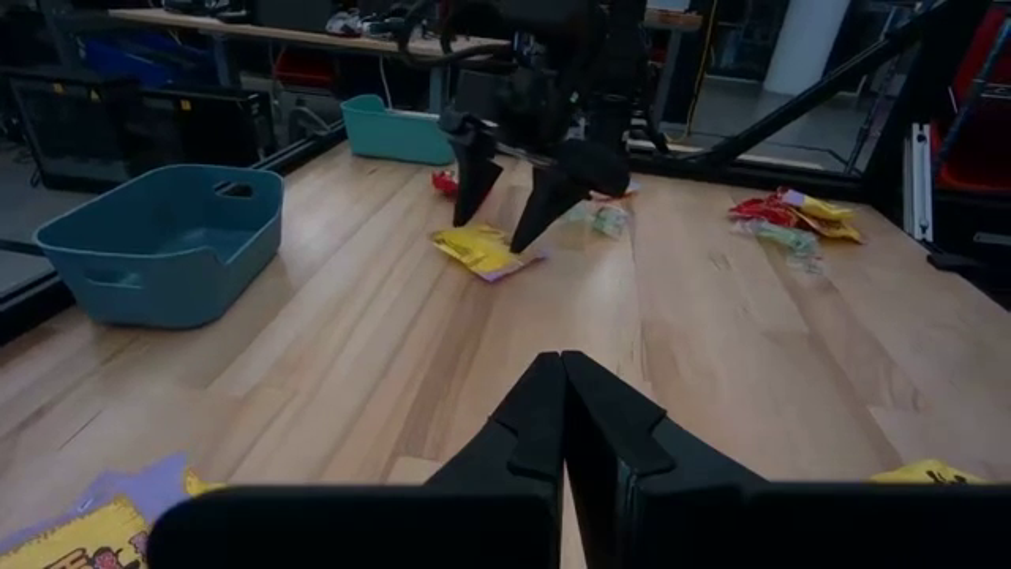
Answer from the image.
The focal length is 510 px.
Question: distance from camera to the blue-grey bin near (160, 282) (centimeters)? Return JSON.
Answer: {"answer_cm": 30.2}

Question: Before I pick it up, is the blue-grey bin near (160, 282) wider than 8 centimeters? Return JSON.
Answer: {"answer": true}

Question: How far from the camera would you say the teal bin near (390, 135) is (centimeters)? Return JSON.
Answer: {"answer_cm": 63.8}

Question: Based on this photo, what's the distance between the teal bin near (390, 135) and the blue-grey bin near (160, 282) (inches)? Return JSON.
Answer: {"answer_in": 15.4}

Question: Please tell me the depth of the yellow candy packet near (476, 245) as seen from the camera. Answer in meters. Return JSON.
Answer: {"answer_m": 0.451}

